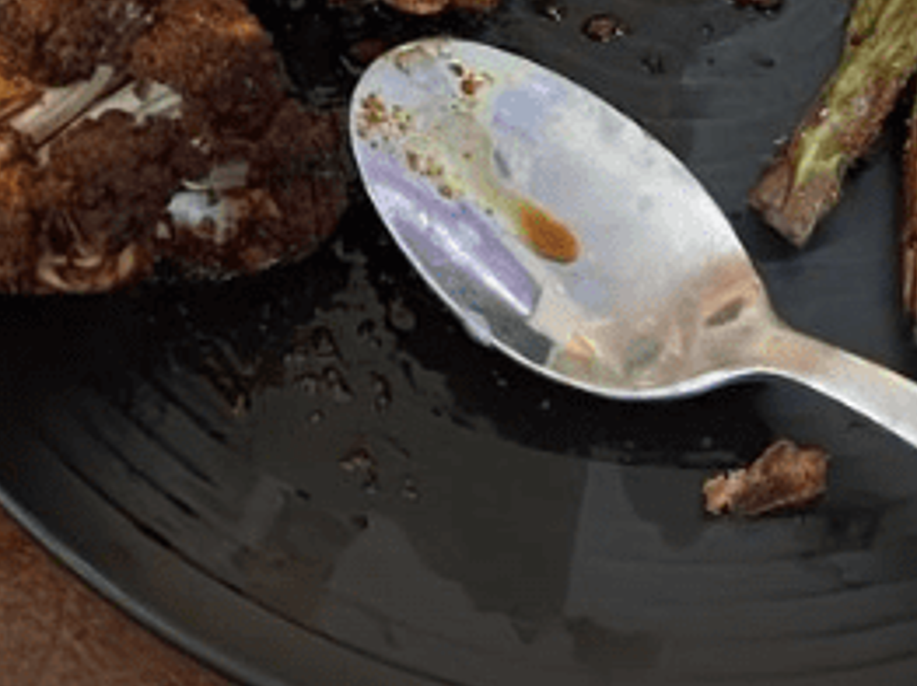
need distance the metal spoon located at (701, 306) to the surface at (390, 414)
(a) 5 cm
(b) 2 cm
a
Checking: how far is the metal spoon from my camera right now?
(a) 53 cm
(b) 91 cm
(c) 31 cm
a
Tell me if the surface at (393, 509) is nearer to the camera than 40 cm.
(a) Yes
(b) No
b
How far does the surface at (173, 12) sit from the food crumb located at (768, 481)?
(a) 17 cm
(b) 7 cm
(c) 11 cm
c
Let me know the depth of the food crumb located at (768, 481).
(a) 84 cm
(b) 52 cm
(c) 32 cm
b
How far are the surface at (274, 204) and the surface at (393, 509) from each other? Roughly is fine.
5 cm
